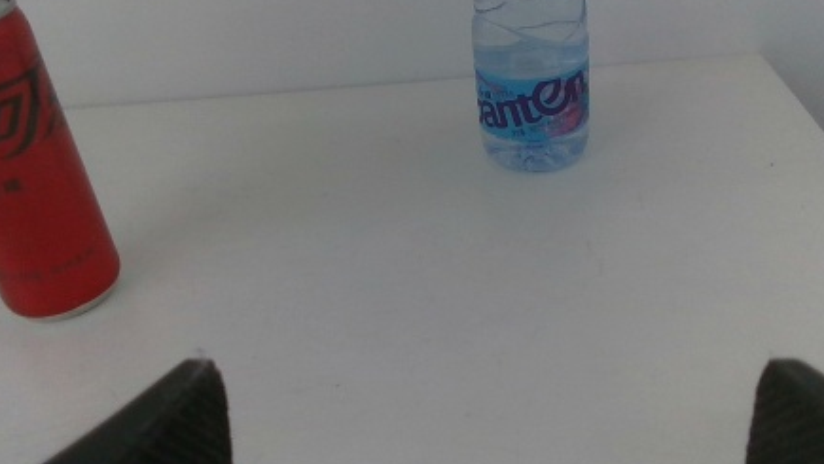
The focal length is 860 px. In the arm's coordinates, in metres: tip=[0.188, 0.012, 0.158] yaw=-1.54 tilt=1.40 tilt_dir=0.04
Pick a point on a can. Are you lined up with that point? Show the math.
Can: pixel (4, 160)
Where the gripper would land if lowered straight down: below the picture
Gap right in the picture ≈ -0.199 m
Gap up in the picture ≈ 0.238 m
Picture right, in the arm's axes = (cos(yaw), sin(yaw)) = (cos(-1.54), sin(-1.54)) = (0.031, -1.000)
Picture up, in the arm's axes = (-sin(yaw), cos(yaw)) = (1.000, 0.031)
Move = gap right × picture right + gap up × picture up = -0.199 × (0.031, -1.000) + 0.238 × (1.000, 0.031) = (0.232, 0.206) m
Goal = tip + move = (0.188, 0.012) + (0.232, 0.206) = (0.420, 0.218) m
Distance to move = √(0.232² + 0.206²) = 0.310 m
Lined up (within 0.02 m)? 0.310 ≥ 0.02, so no
